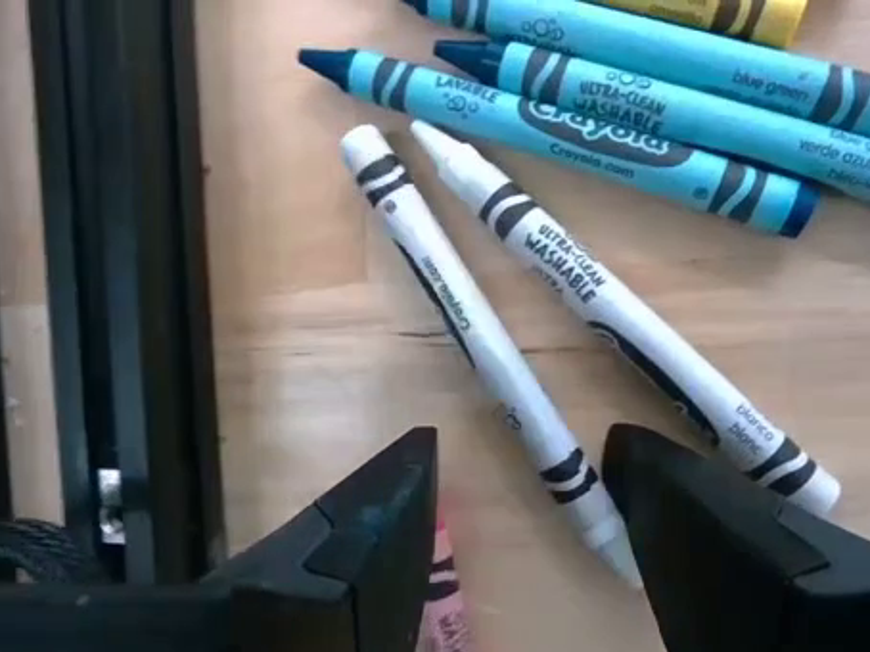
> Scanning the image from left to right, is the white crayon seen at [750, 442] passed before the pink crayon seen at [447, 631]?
no
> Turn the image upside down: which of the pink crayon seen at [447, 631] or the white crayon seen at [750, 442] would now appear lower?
the white crayon
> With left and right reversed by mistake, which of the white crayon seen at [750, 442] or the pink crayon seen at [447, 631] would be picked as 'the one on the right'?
the pink crayon
